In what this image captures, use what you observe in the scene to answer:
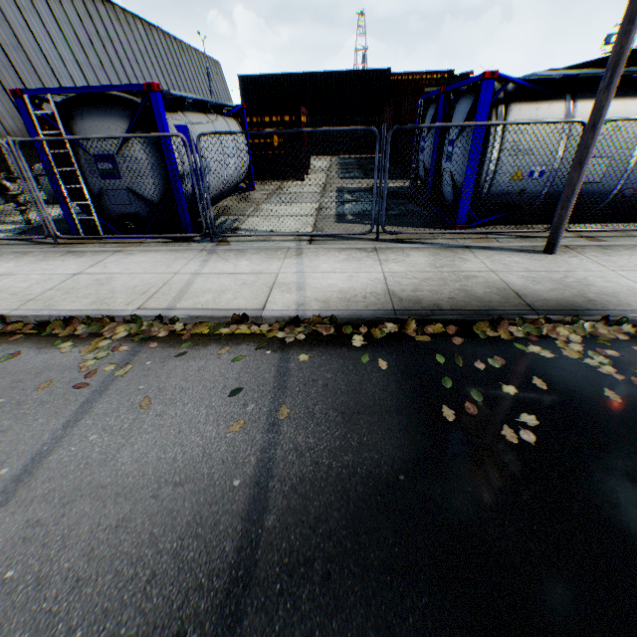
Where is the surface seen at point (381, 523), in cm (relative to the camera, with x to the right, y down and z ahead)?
(44, 143, 223)

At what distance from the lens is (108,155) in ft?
22.4

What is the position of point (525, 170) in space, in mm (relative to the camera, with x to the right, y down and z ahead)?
(4048, -2897, 6242)

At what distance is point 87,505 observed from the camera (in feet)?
7.89

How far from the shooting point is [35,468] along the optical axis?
2686 mm

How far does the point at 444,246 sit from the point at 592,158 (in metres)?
3.69

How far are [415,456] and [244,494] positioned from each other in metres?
1.41

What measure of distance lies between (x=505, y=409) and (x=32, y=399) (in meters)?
4.86

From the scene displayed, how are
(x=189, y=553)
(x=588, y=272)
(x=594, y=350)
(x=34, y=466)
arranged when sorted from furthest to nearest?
(x=588, y=272), (x=594, y=350), (x=34, y=466), (x=189, y=553)

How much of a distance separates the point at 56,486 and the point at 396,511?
2668mm

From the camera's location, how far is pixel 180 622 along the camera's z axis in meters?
1.81

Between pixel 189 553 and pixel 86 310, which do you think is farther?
pixel 86 310

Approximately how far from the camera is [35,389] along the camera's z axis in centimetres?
352

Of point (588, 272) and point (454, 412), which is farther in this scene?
point (588, 272)

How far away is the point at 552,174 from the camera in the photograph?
694cm

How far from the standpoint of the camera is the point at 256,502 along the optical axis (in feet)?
7.82

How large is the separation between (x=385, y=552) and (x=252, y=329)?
9.86ft

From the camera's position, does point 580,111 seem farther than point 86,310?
Yes

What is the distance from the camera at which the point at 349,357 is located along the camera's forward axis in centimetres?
384

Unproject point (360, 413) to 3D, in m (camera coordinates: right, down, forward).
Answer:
(0.41, 0.92, 3.09)

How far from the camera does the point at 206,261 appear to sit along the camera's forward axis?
20.6ft

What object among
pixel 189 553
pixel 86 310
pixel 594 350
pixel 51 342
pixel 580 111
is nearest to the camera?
pixel 189 553

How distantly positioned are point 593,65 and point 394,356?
114 ft
